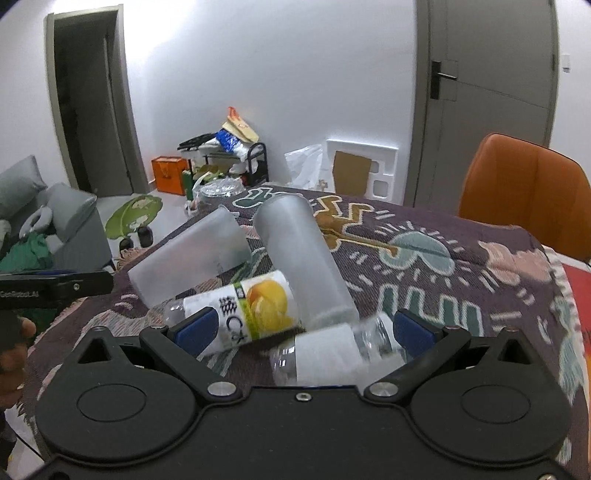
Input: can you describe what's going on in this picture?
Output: a black gripper with blue pads is facing a table covered in a dark patterned cloth, where a few bottles and frosted cylindrical containers are lying on their sides. behind it is a white-walled room with a grey sofa, a small cart piled with items and a brown chair. part of a hand and another black device show at the left edge.
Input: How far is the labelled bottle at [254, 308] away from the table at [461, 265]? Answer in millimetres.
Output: My estimate is 280 mm.
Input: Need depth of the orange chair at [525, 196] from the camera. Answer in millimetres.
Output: Depth: 534 mm.
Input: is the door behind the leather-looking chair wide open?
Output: no, it's closed
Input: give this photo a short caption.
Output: robot gripper facing containers on a patterned tablecloth
